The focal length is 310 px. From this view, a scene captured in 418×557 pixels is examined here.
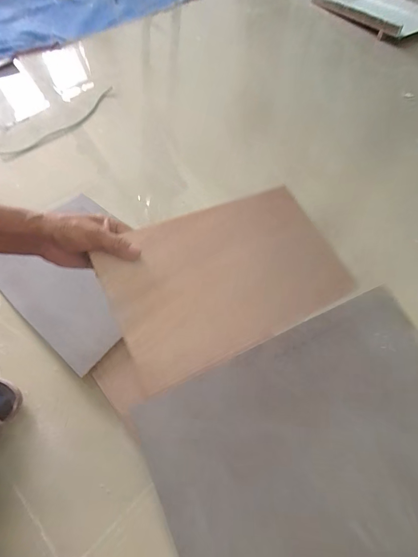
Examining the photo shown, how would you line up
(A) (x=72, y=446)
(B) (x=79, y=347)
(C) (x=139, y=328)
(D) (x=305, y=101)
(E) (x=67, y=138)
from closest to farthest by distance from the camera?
(C) (x=139, y=328) < (A) (x=72, y=446) < (B) (x=79, y=347) < (E) (x=67, y=138) < (D) (x=305, y=101)

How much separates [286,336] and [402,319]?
231 mm

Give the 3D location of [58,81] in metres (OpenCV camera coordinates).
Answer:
(-0.544, -0.714, 1.143)

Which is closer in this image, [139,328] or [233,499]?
[139,328]

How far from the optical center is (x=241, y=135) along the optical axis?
3.622 feet

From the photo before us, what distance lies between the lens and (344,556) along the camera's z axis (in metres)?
0.429

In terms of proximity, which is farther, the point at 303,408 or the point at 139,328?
the point at 303,408

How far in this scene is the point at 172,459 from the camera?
19.15 inches

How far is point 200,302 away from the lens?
0.401m

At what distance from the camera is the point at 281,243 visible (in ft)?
1.515

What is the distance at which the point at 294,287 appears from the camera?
1.417 ft

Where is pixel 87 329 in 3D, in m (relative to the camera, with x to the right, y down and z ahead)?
(-0.220, 0.092, 0.569)

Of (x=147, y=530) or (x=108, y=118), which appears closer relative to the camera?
(x=147, y=530)

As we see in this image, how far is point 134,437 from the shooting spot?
0.500 metres

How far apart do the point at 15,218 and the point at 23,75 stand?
1866 millimetres

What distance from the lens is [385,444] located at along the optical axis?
0.491 meters

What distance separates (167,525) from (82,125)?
36.49 inches

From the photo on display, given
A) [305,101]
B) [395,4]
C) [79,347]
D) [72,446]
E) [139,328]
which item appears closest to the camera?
[139,328]

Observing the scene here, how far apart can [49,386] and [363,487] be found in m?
0.529

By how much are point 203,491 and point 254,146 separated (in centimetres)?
106.4

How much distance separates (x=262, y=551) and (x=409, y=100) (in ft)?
4.122

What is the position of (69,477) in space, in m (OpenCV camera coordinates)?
(-0.214, 0.304, 0.480)

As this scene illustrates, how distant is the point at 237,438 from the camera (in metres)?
0.491
